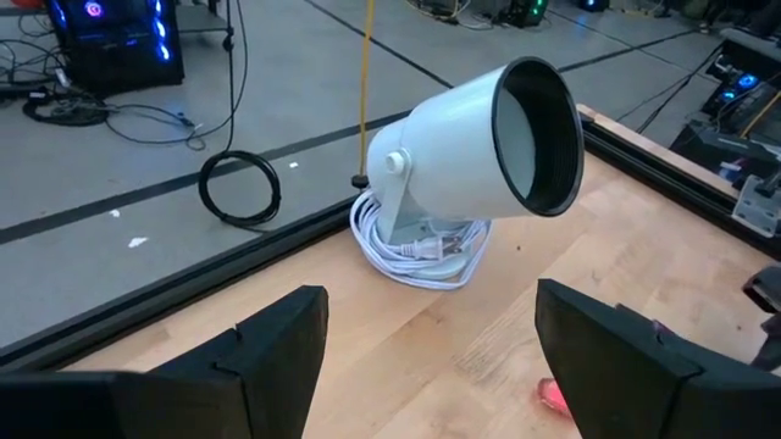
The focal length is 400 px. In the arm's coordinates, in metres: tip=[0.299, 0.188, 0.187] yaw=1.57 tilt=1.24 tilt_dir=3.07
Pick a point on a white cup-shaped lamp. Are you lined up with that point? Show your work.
White cup-shaped lamp: at (488, 153)
Spot straight below the gripper: below the picture
Error right in the picture: about 0.053 m
Error up in the picture: about 0.141 m
Picture right, in the arm's axes = (cos(yaw), sin(yaw)) = (cos(1.57), sin(1.57)) = (0.001, 1.000)
Picture up, in the arm's axes = (-sin(yaw), cos(yaw)) = (-1.000, 0.001)
Move = error right * picture right + error up * picture up = 0.053 * (0.001, 1.000) + 0.141 * (-1.000, 0.001) = (-0.141, 0.053) m
Goal = tip + move = (0.299, 0.188) + (-0.141, 0.053) = (0.158, 0.241) m
Length of the move = sqrt((-0.141)^2 + 0.053^2) = 0.151 m
Lined up (within 0.02 m)? 0.151 >= 0.02, so no
